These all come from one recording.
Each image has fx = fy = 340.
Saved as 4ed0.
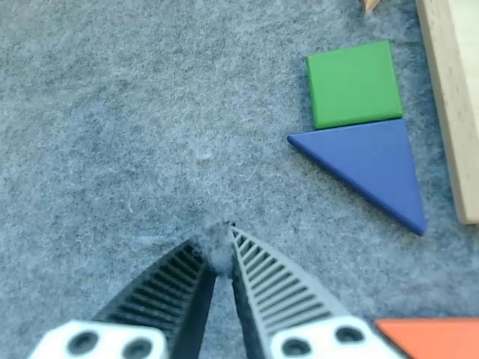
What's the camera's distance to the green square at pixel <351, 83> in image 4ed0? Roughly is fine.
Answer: 140 mm
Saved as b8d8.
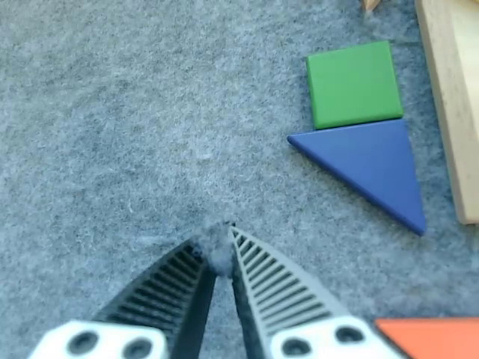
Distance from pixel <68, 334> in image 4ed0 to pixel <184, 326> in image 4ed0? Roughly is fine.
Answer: 26 mm
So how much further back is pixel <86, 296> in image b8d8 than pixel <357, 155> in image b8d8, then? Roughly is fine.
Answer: 27 mm
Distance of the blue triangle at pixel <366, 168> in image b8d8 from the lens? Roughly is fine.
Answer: 133 mm
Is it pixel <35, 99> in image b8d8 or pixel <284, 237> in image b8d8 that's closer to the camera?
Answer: pixel <284, 237> in image b8d8
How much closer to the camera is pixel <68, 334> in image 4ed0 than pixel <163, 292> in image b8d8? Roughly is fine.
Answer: 22 mm
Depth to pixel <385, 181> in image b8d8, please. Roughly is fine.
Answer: 130 mm
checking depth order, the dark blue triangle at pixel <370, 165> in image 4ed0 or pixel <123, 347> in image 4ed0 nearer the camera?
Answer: pixel <123, 347> in image 4ed0
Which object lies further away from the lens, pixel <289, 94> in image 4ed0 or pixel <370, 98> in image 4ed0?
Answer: pixel <289, 94> in image 4ed0
